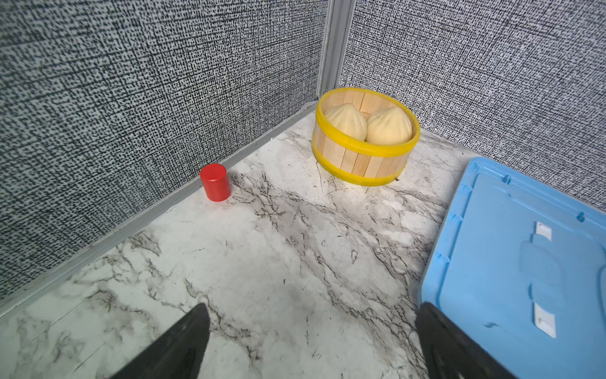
In actual dimensions, is the yellow steamer basket at (x=363, y=163) or the red cup shorter in length? The red cup.
In the picture, would the red cup be moved right or left to get to the blue lid? Right.
The red cup is the target. Which way does the yellow steamer basket at (x=363, y=163) have to move in the image to reach it, right or left? Left.
With the red cup as the fixed target, is the blue lid moved down or up in the image? Up.
